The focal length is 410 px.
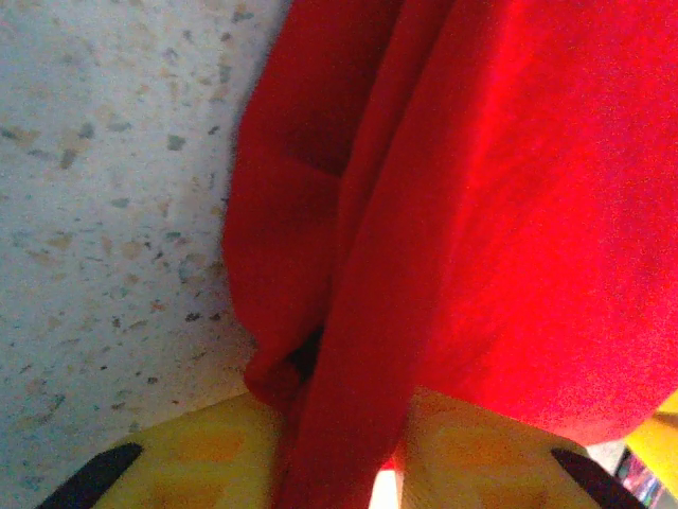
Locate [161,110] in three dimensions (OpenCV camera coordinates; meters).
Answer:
(-0.029, -0.023, 0.067)

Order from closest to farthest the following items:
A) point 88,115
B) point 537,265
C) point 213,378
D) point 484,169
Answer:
point 88,115 → point 213,378 → point 484,169 → point 537,265

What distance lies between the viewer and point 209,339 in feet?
0.279

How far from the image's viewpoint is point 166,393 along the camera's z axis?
0.082 m

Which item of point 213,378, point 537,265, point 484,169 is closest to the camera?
point 213,378

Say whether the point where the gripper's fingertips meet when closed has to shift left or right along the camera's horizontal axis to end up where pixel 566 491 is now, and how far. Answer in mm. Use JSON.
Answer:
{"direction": "right", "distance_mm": 28}

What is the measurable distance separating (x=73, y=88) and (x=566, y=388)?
185 mm

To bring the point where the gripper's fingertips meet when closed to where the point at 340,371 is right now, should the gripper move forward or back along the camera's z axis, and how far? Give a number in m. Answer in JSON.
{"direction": "back", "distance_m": 0.021}

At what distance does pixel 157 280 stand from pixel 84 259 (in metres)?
0.012

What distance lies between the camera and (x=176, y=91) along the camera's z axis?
0.223ft

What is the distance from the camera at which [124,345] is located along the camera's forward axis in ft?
0.244

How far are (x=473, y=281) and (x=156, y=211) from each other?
0.088 meters

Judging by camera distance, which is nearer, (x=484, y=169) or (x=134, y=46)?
(x=134, y=46)

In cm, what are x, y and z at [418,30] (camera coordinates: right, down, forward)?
(1.5, -4.1, 7.5)

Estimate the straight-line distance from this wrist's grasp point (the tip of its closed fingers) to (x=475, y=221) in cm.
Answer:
6.0

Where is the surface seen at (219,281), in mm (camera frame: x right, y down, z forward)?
(-24, 6, 83)

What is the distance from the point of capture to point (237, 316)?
0.081 metres

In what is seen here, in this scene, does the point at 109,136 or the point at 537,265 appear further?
the point at 537,265

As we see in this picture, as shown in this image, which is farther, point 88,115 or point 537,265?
point 537,265

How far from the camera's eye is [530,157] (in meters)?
0.117

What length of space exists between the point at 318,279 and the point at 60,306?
0.143ft

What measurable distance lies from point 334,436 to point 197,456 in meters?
0.023

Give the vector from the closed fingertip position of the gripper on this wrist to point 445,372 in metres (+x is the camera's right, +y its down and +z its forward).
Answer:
(0.032, 0.003, 0.035)

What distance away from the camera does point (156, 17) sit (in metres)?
0.063

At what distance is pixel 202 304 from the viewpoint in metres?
0.082

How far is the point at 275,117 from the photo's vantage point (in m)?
0.075
